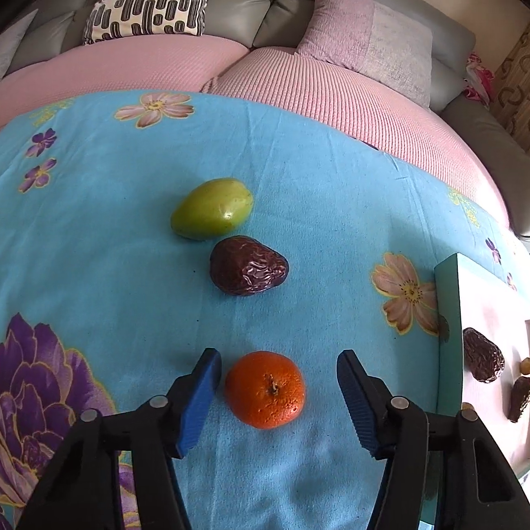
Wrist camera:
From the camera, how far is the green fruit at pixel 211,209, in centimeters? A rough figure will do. I'd estimate 14 cm.
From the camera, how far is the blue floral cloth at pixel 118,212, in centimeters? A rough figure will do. I'd estimate 14 cm.
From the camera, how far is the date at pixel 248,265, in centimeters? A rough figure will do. I'd estimate 13 cm.
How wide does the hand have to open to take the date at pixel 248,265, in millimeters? Around 41 mm, I'd say.
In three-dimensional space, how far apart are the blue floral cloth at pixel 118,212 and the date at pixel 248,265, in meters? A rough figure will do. Estimated: 0.10 m.
